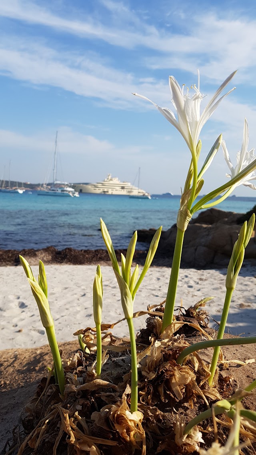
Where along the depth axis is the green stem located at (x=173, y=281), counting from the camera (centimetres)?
70.5

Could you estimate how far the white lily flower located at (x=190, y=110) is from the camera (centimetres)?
69.7

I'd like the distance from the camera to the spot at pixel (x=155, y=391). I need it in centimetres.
70.3

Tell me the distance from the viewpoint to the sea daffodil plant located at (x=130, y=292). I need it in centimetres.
69.0

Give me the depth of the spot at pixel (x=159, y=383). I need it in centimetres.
70.3

